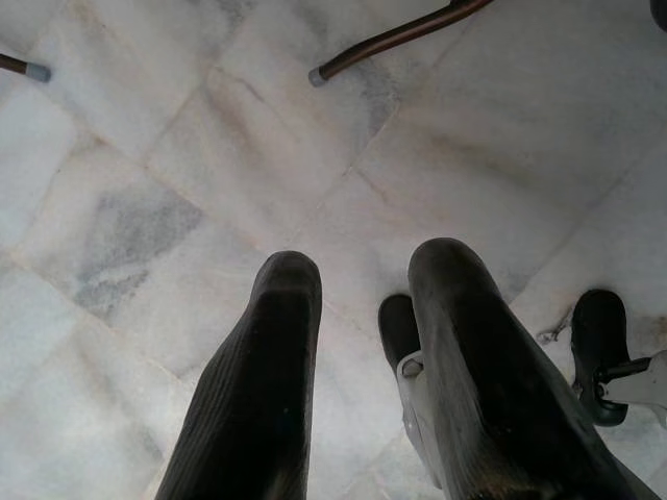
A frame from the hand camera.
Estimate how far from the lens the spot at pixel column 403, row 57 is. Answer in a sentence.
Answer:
The spot at pixel column 403, row 57 sits 65.3 cm from the camera.
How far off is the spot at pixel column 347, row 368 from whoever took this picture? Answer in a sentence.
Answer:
The spot at pixel column 347, row 368 appears at a camera distance of 66.2 cm.
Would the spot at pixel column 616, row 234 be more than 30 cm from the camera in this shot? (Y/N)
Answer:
Y
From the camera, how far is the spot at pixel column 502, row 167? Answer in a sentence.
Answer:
From the viewpoint of this photo, the spot at pixel column 502, row 167 is 64.3 cm away.
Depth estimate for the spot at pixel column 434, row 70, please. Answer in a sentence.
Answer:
From the viewpoint of this photo, the spot at pixel column 434, row 70 is 65.0 cm away.
